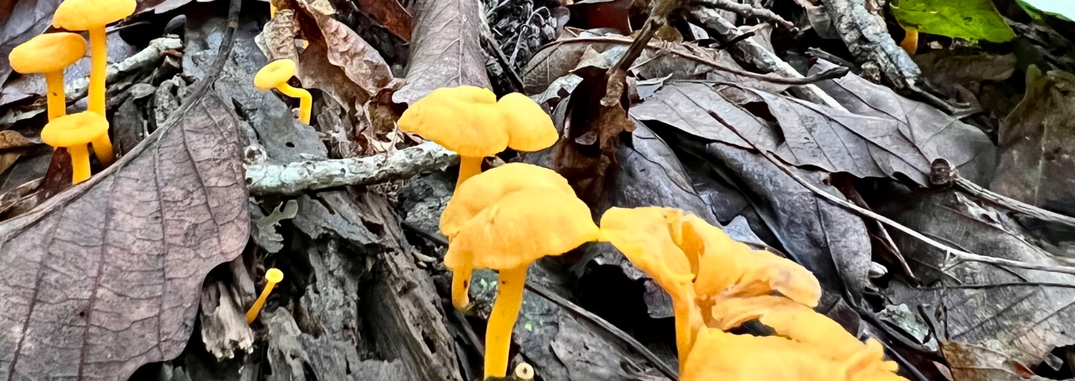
Compute the depth of the yellow mushroom @ (478, 124) in camera coordinates. I need it in cm. A rough figure will do. Answer in JSON.
=> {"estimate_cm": 14}
Compute the depth of the mushroom cap @ (522, 230) in camera coordinates. I need it in cm. A rough figure will do. Answer in JSON.
=> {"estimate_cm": 11}
Compute the depth of the mushroom growing on wood @ (657, 260) in camera coordinates. I need it in cm. A rough figure will do. Answer in JSON.
=> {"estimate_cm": 12}
Compute the depth of the small yellow mushroom @ (49, 64) in camera coordinates. I need it in cm. A rough figure will do. Answer in JSON.
=> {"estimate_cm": 16}
Compute the depth of the gray branch @ (345, 170) in camera coordinates. I need it in cm. A rough figure will do. Answer in JSON.
=> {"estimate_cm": 17}
Compute the depth of the spot at (729, 154) in camera coordinates. I need it in cm. A rough figure will do. Answer in JSON.
=> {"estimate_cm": 20}
Measure the straight-line distance from the mushroom growing on wood @ (657, 260) to the gray branch @ (345, 170). I need it in cm. A rough figure will do. Answer in JSON.
=> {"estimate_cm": 8}
